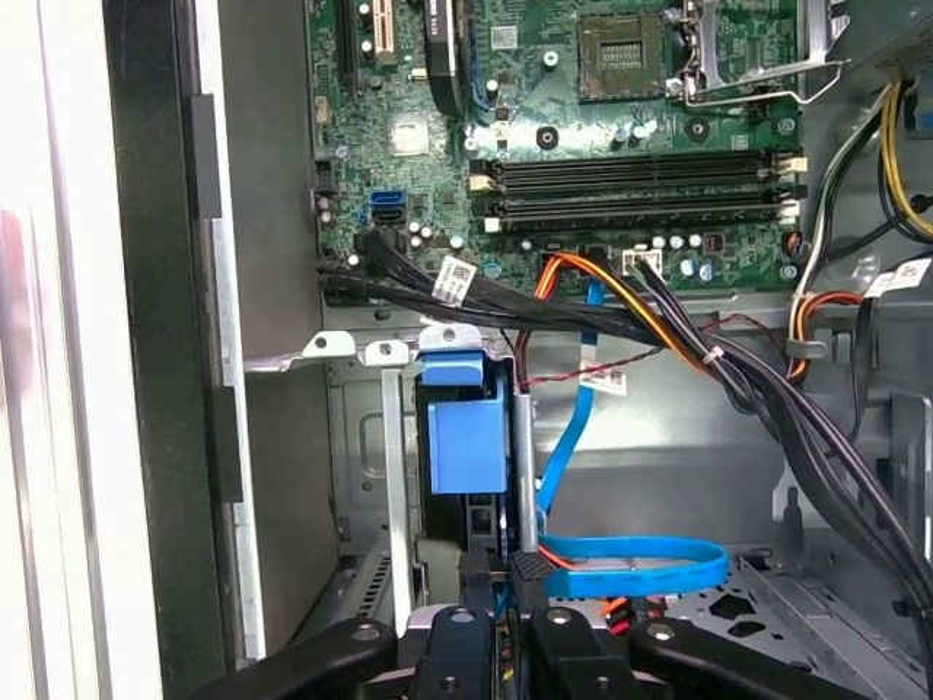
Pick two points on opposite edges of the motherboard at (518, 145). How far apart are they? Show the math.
True span ≈ 24.7 cm
Edges: (314, 145), (799, 145)
Span in the image = 799 − 314 = 485 px
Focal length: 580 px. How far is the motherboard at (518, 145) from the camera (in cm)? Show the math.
Depth = focal length × true span ÷ span in the image = 580 × 24.7 ÷ 485 = 29.5 cm
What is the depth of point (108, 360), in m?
0.336
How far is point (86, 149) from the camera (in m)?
0.329
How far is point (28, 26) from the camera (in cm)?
32.7
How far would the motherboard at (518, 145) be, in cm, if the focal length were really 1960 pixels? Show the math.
Depth = focal length × true span ÷ span in the image = 1960 × 24.7 ÷ 485 = 99.8 cm
